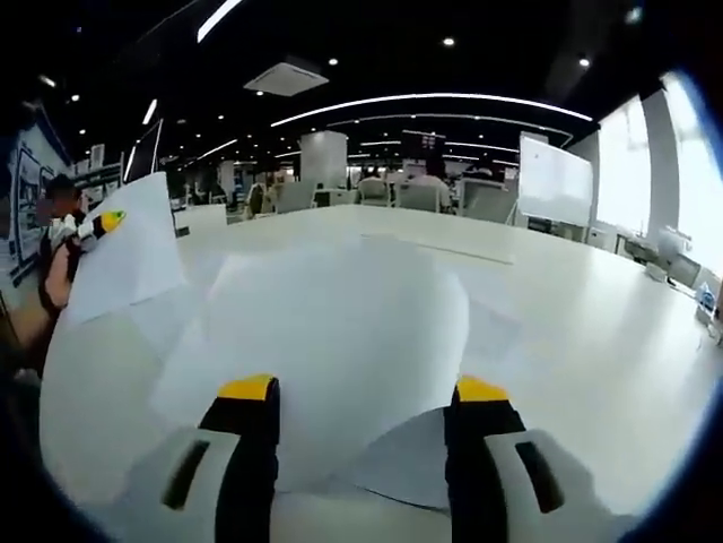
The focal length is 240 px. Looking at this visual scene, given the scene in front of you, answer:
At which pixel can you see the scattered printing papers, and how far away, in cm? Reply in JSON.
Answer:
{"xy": [328, 339], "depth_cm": 15.9}

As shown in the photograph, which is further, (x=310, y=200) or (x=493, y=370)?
(x=310, y=200)

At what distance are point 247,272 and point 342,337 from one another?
0.179m

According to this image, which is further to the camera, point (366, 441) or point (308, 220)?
point (308, 220)

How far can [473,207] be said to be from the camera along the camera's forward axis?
1199mm

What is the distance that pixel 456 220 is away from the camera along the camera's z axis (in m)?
0.789

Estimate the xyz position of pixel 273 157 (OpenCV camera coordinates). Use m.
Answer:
(-1.979, -2.635, 4.635)

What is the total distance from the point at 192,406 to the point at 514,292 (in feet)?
1.016

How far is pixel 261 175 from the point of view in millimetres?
4693

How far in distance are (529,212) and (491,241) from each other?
137.7cm

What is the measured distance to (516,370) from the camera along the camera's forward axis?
0.122 meters

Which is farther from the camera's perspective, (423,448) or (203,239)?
(203,239)

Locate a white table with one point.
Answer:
(589, 339)

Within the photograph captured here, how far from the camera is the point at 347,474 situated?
69 millimetres

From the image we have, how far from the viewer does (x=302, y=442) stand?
8.3cm

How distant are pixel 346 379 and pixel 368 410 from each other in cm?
2.4

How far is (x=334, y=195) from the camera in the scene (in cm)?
357.1

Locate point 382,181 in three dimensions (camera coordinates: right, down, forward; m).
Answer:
(0.318, -1.439, 3.468)

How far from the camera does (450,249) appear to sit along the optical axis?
0.397 m
